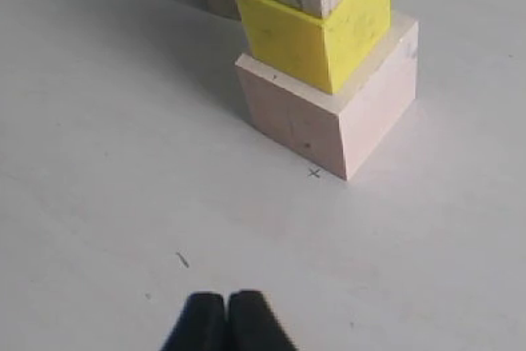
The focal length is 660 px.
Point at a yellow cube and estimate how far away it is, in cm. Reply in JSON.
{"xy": [319, 51], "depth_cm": 35.4}
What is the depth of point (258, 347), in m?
0.094
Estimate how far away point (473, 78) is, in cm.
46.6
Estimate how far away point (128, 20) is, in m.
0.569
